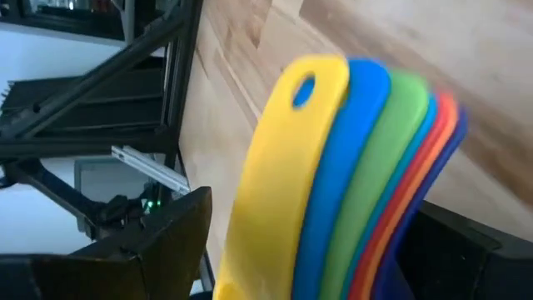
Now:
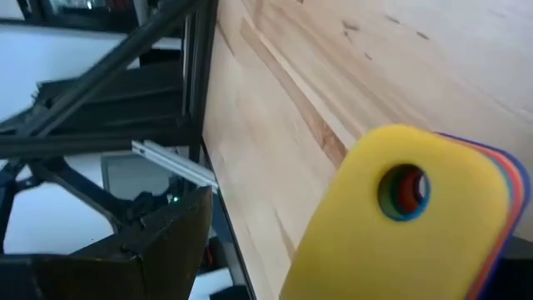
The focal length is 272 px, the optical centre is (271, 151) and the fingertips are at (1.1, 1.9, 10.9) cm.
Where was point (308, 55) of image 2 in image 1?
[260, 89]
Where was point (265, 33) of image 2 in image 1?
[232, 66]
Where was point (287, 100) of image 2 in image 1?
[246, 121]
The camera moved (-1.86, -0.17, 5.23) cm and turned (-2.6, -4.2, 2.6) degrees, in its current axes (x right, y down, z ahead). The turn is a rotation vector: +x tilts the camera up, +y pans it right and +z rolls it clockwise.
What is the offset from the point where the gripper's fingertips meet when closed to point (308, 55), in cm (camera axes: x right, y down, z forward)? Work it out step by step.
Match in image 1: (260, 89)
Lens distortion: small
Without the rotation = (260, 89) rotated by (2.6, 4.2, -2.6) degrees = (277, 76)
Parallax in x = 277 - 308 = -31 px
Pixels from centre = 277 - 271 = 6 px
Depth = (focal length · move right - pixels from centre · move ahead) / parallax = (272 · (-1.86) - 6 · 5.23) / (-31) = (-505.92 - 31.38) / (-31) = -537.3 / (-31) = 17.3 cm
Right of the camera = (x - centre x) · depth / focal length = (308 - 271) · 17.3 / 272 = 2.4 cm
Down from the camera = (y - centre y) · depth / focal length = (55 - 151) · 17.3 / 272 = -6.1 cm
Offset = (right, down, depth) - fingertips = (2.4, -6.1, 17.3) - (1.1, 1.9, 10.9) = (1.3, -8.0, 6.4) cm
Is that point where the fingertips would close? no
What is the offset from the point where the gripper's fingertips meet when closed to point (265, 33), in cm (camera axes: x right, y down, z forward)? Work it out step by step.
Match in image 1: (232, 66)
Lens distortion: small
Without the rotation = (232, 66) rotated by (2.6, 4.2, -2.6) degrees = (248, 54)
Parallax in y = 54 - 33 = 21 px
Pixels from centre = 54 - 151 = -97 px
Depth = (focal length · move down - pixels from centre · move ahead) / parallax = (272 · (-0.17) - (-97) · 5.23) / 21 = (-46.24 - (-507.31)) / 21 = 461.07 / 21 = 22.0 cm
Right of the camera = (x - centre x) · depth / focal length = (265 - 271) · 22.0 / 272 = -0.5 cm
Down from the camera = (y - centre y) · depth / focal length = (33 - 151) · 22.0 / 272 = -9.5 cm
Offset = (right, down, depth) - fingertips = (-0.5, -9.5, 22.0) - (1.1, 1.9, 10.9) = (-1.6, -11.4, 11.1) cm
Is that point where the fingertips would close? no
